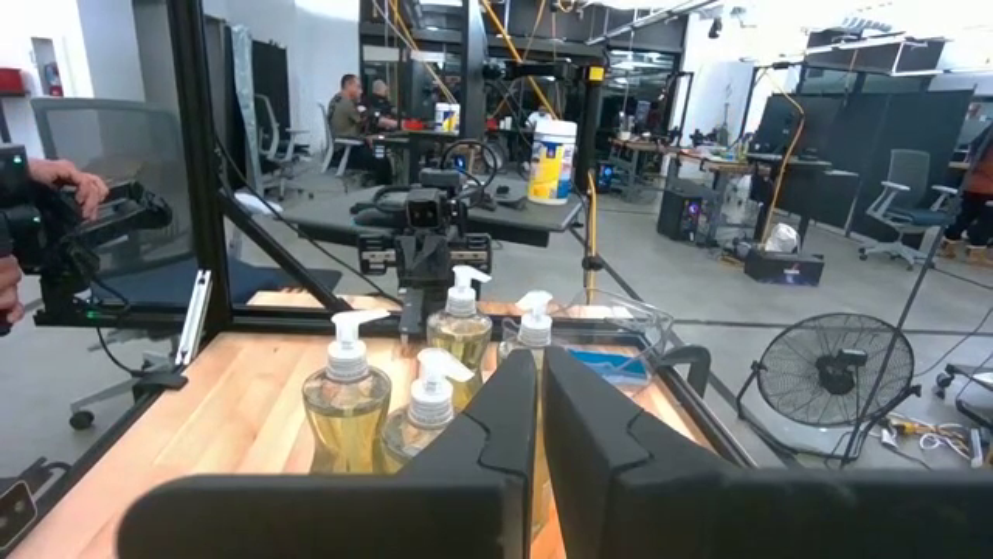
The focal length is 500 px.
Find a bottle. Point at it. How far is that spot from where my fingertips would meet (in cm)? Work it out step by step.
Where the fingertips would meet: pixel (540, 368), depth: about 10.9 cm
Bottle: pixel (346, 390), depth: about 34.9 cm
Ahead = object depth - fingertip depth = 34.9 - 10.9 = 24.0 cm
Right of the fingertips: about -11.1 cm
Down from the fingertips: about 5.6 cm
Total distance = sqrt(ahead^2 + right^2 + down^2) = sqrt(24.0^2 + (-11.1)^2 + 5.6^2) = 27.0 cm
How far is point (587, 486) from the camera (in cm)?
7.6
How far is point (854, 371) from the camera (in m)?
1.95
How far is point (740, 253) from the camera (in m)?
4.62
